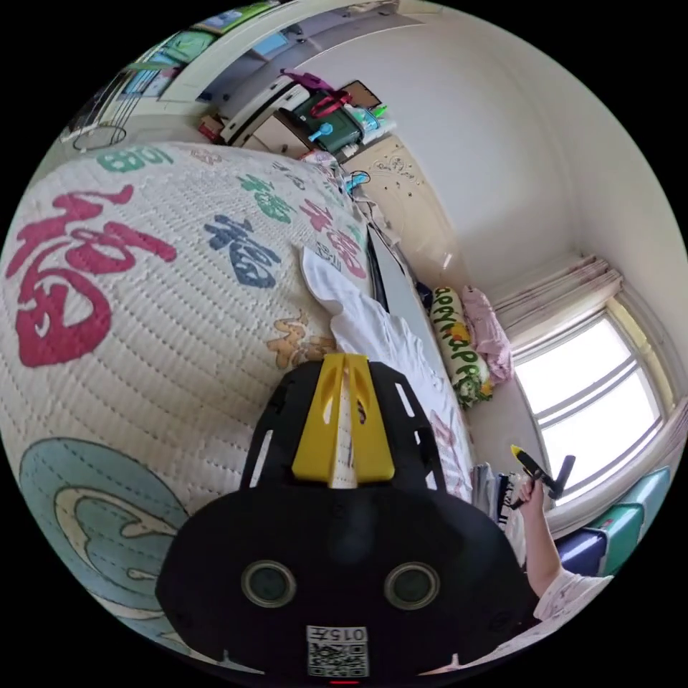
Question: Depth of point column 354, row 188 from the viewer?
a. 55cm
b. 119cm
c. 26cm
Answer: b

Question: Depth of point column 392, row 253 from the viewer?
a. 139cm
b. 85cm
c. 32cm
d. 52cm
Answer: a

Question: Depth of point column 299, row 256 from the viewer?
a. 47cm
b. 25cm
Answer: b

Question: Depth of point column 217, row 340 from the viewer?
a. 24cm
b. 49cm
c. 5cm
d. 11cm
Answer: d

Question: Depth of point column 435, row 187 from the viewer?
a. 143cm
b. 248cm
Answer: a

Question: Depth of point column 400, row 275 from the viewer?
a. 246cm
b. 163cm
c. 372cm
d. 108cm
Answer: d

